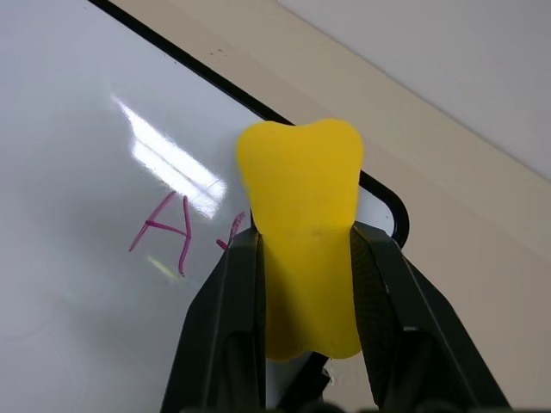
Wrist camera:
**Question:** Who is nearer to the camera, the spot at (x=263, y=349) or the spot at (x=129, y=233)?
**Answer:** Looks like the spot at (x=263, y=349).

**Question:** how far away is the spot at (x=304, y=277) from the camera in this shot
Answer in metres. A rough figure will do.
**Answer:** Around 0.09 meters.

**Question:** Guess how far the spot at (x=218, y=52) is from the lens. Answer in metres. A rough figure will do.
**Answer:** Roughly 0.14 meters from the viewpoint.

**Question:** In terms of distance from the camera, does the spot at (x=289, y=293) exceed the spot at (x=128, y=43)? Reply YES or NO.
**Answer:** NO

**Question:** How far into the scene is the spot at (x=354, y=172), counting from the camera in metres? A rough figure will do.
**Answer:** About 0.10 meters.

